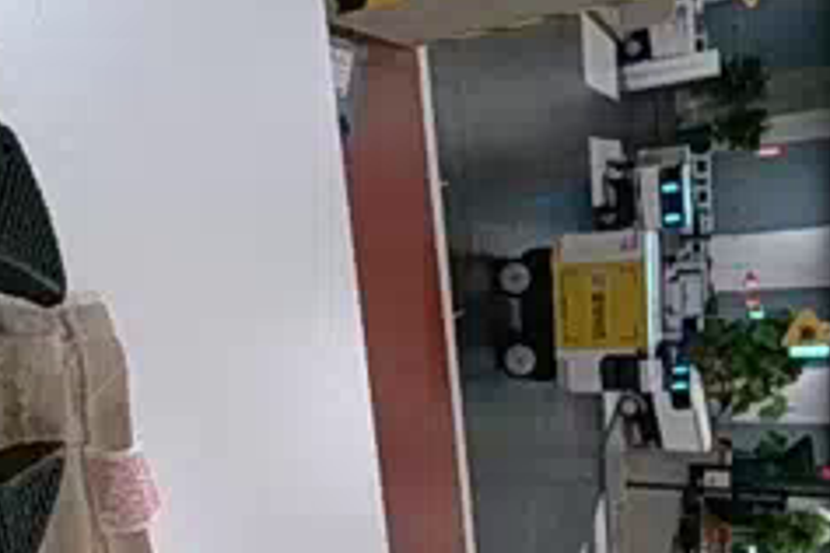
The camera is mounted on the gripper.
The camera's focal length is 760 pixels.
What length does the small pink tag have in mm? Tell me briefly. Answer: Maybe 25mm.
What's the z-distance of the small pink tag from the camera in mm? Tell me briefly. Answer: Approximately 219mm.
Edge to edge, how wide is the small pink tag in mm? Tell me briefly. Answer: Something like 17mm.
